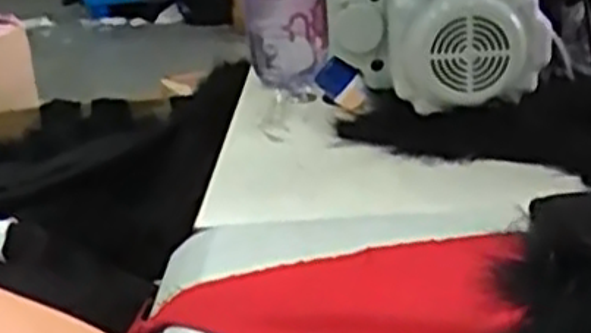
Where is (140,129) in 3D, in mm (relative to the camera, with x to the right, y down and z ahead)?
(-243, -57, 1445)

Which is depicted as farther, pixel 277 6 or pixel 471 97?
pixel 277 6

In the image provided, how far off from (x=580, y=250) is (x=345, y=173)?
1.236 ft

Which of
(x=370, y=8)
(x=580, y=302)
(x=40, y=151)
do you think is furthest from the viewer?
(x=40, y=151)

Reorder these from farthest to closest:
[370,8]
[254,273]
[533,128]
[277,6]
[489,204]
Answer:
[277,6] > [370,8] > [533,128] > [489,204] > [254,273]

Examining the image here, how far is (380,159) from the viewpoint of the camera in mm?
711

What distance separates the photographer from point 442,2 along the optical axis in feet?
2.282

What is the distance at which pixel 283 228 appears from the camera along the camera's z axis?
0.592 meters

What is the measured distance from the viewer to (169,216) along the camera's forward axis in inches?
48.17

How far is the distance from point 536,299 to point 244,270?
0.840ft

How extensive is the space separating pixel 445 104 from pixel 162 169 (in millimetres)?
674

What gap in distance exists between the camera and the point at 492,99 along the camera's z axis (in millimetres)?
712

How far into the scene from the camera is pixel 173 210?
1234 mm

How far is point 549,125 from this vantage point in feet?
2.280

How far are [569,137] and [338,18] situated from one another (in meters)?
0.229

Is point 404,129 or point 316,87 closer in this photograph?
point 404,129

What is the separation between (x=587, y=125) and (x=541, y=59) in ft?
0.195

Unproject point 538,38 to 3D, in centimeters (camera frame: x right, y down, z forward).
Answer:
(18.3, -9.6, 70.4)

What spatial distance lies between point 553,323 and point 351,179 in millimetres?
372

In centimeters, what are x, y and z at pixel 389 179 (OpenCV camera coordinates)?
(6.8, 1.0, 67.9)

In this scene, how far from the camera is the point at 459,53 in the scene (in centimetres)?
69.1

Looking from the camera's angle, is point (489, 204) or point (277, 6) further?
point (277, 6)

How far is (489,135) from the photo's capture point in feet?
2.295
